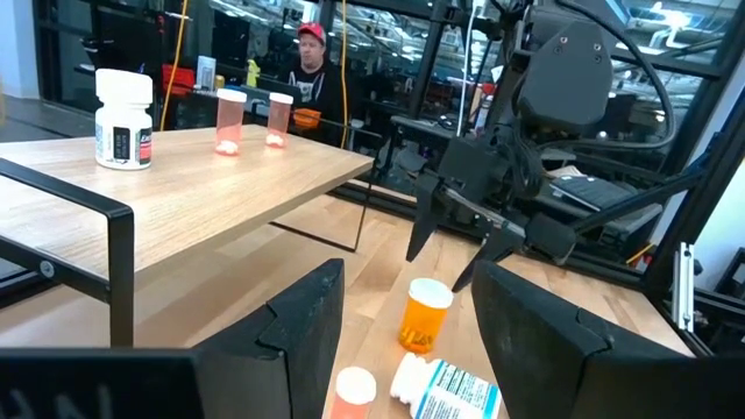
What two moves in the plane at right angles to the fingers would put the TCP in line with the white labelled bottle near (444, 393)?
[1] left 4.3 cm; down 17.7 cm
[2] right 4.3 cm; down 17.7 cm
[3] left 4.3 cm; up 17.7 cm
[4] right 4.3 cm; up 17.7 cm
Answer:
[2]
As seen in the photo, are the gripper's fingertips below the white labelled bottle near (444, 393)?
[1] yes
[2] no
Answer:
[2]
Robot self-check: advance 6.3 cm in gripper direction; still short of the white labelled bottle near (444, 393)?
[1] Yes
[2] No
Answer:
[1]
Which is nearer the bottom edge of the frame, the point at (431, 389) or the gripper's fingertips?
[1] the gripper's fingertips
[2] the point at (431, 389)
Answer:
[2]
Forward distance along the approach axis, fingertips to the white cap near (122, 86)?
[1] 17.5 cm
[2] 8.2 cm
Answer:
[1]
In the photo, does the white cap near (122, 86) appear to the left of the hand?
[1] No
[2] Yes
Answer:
[2]
